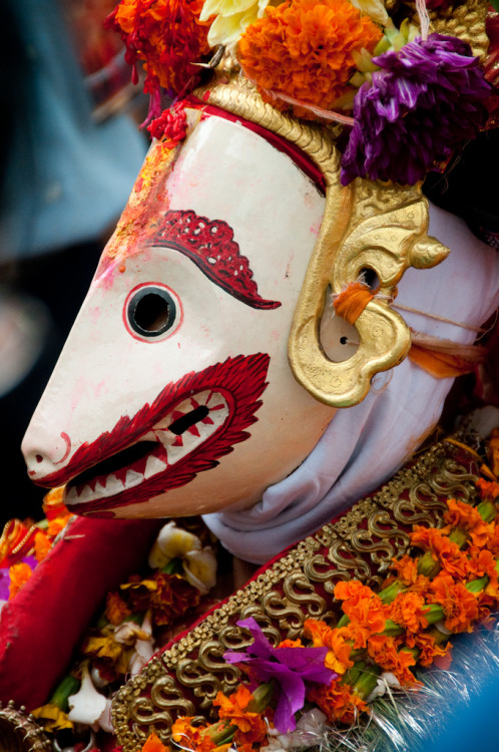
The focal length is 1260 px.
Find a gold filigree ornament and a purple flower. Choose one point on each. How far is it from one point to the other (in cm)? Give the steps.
Gold filigree ornament: at (342, 251), depth ~ 70.4 cm
Purple flower: at (416, 110), depth ~ 65.9 cm
Gap across the image ~ 7.7 cm
Depth gap = 70.4 - 65.9 = 4.5 cm
Distance = sqrt(gap across the image**2 + depth gap**2) = sqrt(7.7**2 + 4.5**2) = 8.9 cm
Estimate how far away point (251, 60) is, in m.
0.69
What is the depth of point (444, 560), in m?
0.73
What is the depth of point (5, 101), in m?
0.95
